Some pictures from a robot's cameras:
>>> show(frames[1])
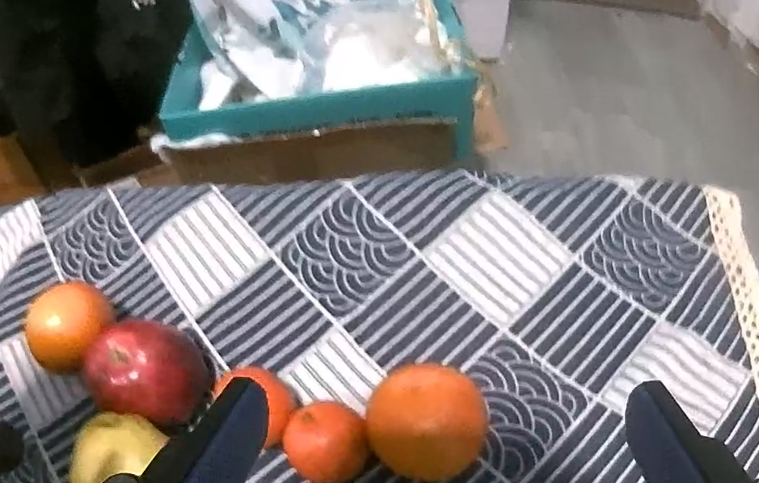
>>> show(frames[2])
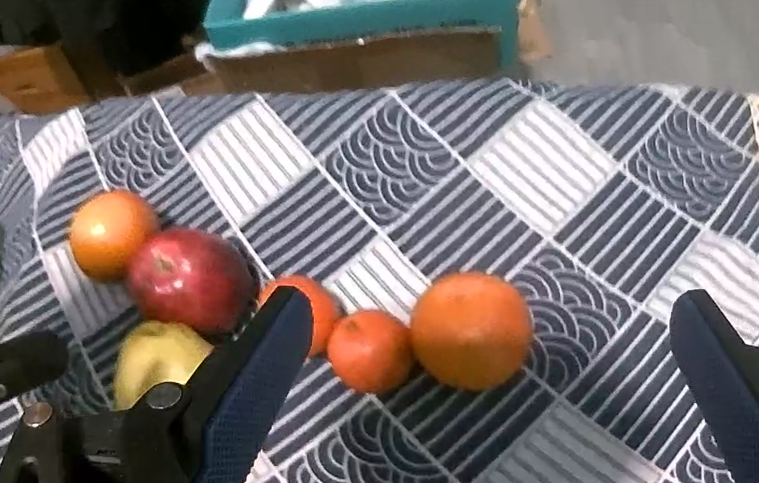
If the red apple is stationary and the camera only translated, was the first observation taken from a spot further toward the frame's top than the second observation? Yes
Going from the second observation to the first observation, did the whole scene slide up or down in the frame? Down
